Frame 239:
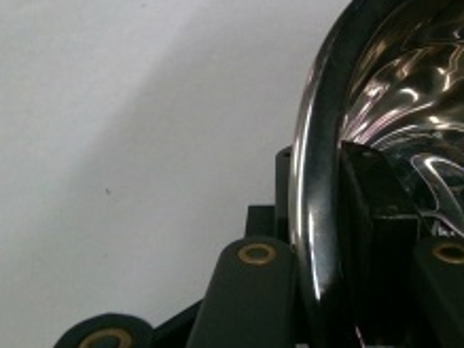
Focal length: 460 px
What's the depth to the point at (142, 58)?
about 5.1 inches
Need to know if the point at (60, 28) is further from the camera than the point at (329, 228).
yes
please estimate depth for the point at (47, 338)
about 4.6 inches
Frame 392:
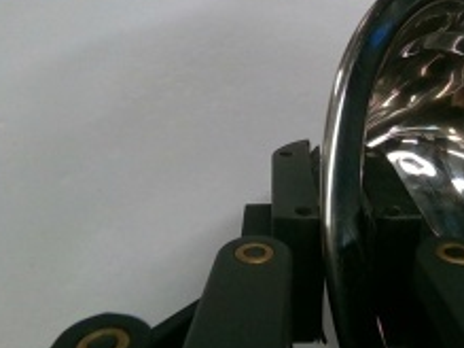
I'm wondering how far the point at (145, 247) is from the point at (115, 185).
about 0.9 inches
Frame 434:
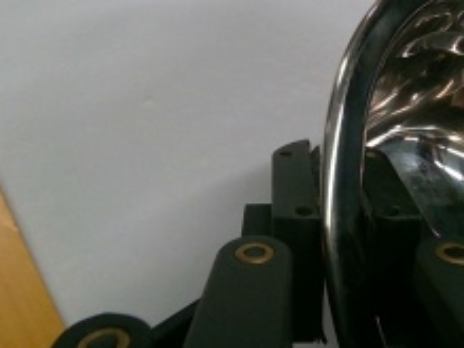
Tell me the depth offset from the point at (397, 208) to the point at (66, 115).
about 2.7 inches
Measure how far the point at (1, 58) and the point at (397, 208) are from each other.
about 4.9 inches
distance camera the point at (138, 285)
about 5.5 inches
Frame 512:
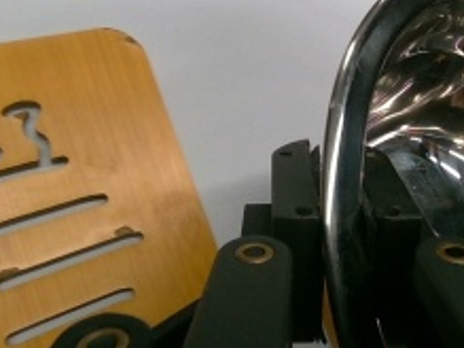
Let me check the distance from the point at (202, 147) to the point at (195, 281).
about 1.9 inches
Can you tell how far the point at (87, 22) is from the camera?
about 6.7 inches
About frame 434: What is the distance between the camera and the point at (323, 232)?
about 3.1 inches
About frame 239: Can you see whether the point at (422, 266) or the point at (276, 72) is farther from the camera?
the point at (276, 72)
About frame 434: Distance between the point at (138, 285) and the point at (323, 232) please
about 3.1 inches
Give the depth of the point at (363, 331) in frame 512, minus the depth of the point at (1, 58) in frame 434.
-2.7 inches
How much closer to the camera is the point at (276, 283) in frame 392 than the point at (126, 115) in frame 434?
3.3 inches
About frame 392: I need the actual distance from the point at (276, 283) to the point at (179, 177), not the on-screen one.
about 3.8 inches
